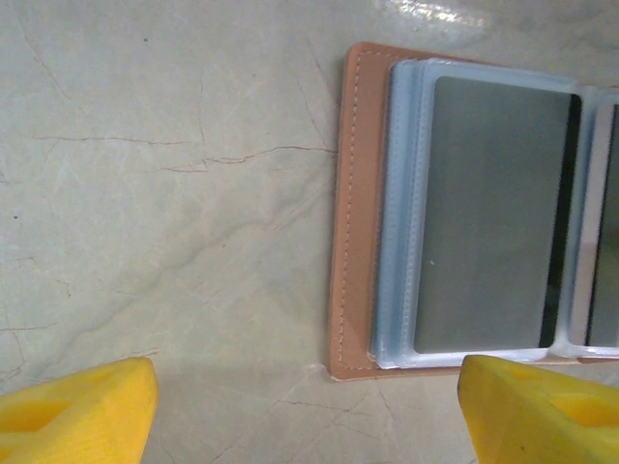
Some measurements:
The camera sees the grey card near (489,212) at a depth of 11.9 centimeters.
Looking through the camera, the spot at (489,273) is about 12.1 centimeters away.
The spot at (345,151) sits 11.5 centimeters from the camera.
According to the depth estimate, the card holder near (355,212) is 11.8 centimeters from the camera.
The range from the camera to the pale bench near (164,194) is 10.8 centimeters.
